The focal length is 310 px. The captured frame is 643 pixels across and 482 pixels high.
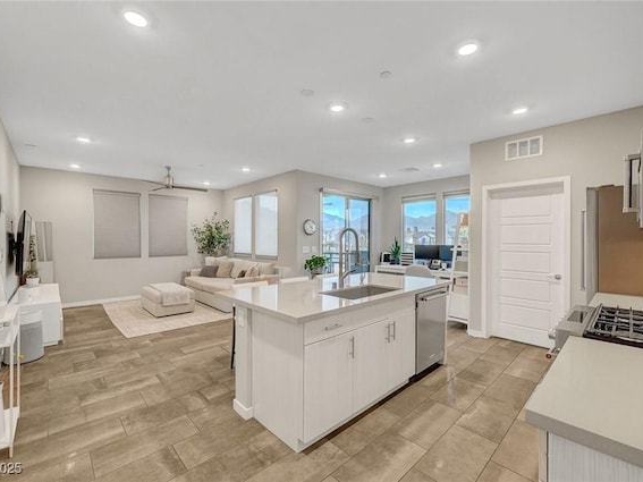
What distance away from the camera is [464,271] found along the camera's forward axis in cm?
498

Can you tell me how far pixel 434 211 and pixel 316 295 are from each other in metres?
5.28

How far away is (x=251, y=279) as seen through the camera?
5.79 m

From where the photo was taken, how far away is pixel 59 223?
628cm

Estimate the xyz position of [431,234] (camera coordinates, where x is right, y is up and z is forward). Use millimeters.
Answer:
(2505, 153, 7071)

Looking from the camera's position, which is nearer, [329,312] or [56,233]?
[329,312]

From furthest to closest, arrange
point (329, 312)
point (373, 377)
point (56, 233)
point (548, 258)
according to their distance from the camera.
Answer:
point (56, 233)
point (548, 258)
point (373, 377)
point (329, 312)

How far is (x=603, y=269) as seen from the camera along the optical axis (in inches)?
91.3

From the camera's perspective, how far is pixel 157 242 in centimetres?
745

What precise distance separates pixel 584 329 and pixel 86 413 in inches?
134

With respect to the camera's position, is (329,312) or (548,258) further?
(548,258)

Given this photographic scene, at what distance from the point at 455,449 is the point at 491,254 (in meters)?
2.91

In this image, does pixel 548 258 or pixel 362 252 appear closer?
pixel 548 258

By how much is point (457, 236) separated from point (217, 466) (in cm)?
459

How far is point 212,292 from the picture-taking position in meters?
5.96

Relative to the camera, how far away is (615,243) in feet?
7.41

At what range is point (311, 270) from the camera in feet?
20.3

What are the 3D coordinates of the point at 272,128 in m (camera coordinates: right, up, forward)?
(-0.61, 1.40, 3.86)

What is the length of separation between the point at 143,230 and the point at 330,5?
695cm

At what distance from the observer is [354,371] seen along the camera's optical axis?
2276 millimetres

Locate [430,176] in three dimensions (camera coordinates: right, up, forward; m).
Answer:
(2.33, 1.38, 6.66)

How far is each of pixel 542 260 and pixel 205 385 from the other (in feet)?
13.6

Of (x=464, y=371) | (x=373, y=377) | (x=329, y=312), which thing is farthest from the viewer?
(x=464, y=371)
